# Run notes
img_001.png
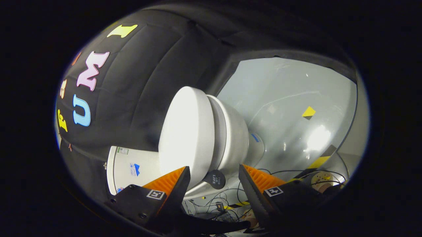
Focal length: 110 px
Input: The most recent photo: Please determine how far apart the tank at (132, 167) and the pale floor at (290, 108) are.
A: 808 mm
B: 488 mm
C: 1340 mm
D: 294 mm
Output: A
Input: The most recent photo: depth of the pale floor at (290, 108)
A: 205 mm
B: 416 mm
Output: B
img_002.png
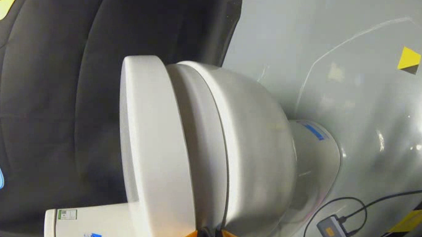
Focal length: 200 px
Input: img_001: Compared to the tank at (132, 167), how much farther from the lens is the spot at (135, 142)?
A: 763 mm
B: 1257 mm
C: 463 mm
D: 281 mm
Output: C
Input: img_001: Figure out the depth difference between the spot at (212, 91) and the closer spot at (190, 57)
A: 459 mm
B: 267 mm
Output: B
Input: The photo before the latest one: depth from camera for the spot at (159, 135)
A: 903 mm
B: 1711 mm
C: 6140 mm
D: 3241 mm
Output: A
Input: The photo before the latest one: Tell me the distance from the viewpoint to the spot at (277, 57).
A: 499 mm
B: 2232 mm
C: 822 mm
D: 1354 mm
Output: A
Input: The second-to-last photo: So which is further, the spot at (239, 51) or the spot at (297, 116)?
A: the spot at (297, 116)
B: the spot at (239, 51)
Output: B
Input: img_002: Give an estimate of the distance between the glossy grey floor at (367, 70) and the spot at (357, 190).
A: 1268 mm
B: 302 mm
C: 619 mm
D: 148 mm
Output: B
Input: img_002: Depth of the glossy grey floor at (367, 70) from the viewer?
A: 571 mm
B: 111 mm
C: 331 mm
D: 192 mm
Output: C
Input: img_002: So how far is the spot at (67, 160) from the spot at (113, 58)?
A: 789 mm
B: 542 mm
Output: B
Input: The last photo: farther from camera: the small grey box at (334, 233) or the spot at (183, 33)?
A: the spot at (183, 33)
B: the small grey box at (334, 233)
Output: A
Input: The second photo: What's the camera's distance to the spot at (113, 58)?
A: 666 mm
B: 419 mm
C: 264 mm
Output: A
